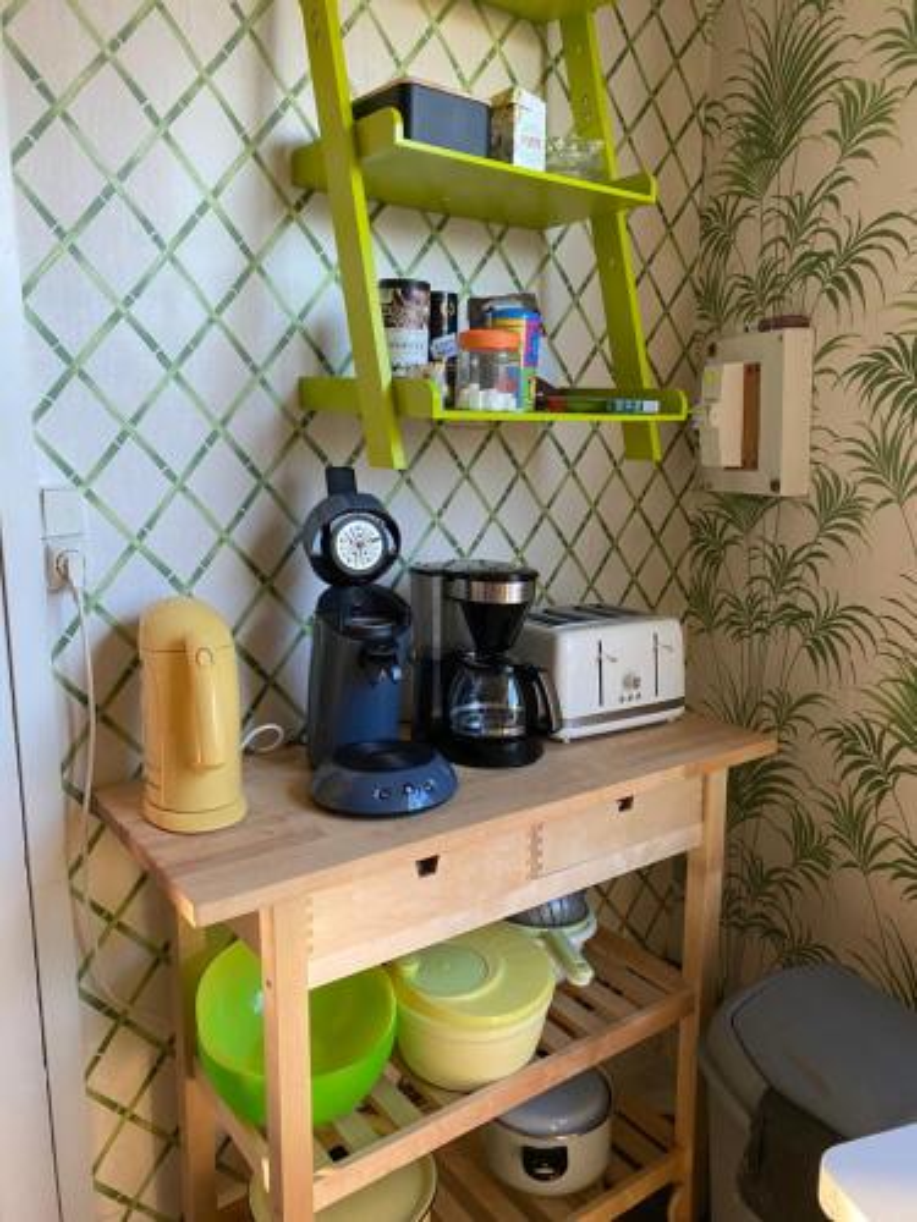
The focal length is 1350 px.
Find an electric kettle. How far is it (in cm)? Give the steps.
Position in the image: (189, 717)
Edges: (182, 600), (196, 829)
Apparent size = √((196 − 182)² + (829 − 600)²) = 229 px
Actual size ≈ 27.3 cm
Distance from the camera = focal length × actual size ÷ apparent size = 1350 × 27.3 ÷ 229 = 160.9 cm
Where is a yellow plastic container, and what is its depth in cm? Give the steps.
Position in the image: (473, 1005)
Edges: (412, 1069), (534, 942)
Apparent size = √((534 − 412)² + (1069 − 942)²) = 176 px
Actual size ≈ 23.1 cm
Distance from the camera = focal length × actual size ÷ apparent size = 1350 × 23.1 ÷ 176 = 177.2 cm
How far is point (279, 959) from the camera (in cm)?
151.2
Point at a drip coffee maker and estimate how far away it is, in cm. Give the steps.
Position in the image: (480, 665)
Edges: (460, 560), (497, 766)
Apparent size = √((497 − 460)² + (766 − 560)²) = 209 px
Actual size ≈ 28.5 cm
Distance from the camera = focal length × actual size ÷ apparent size = 1350 × 28.5 ÷ 209 = 184.1 cm
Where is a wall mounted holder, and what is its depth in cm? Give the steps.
Position in the image: (756, 414)
Edges: (749, 494), (769, 331)
Apparent size = √((769 − 749)² + (494 − 331)²) = 164 px
Actual size ≈ 25.7 cm
Distance from the camera = focal length × actual size ÷ apparent size = 1350 × 25.7 ÷ 164 = 211.6 cm
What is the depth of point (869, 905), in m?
2.035
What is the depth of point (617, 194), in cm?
184.8
